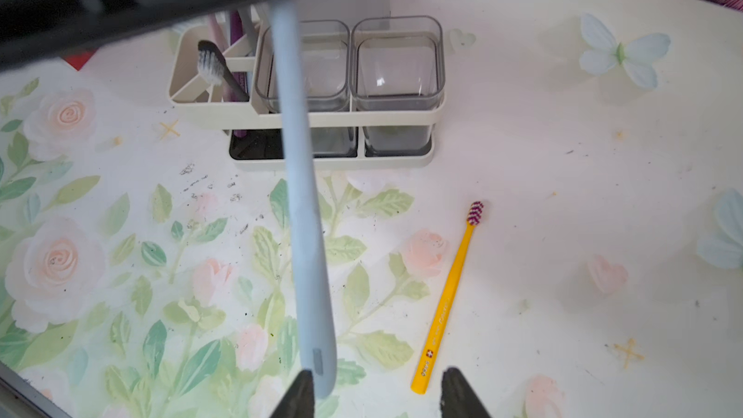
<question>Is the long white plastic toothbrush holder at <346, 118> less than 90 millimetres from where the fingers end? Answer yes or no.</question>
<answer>No</answer>
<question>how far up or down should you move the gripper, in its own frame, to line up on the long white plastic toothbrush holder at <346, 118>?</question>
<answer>Up by 31 millimetres</answer>
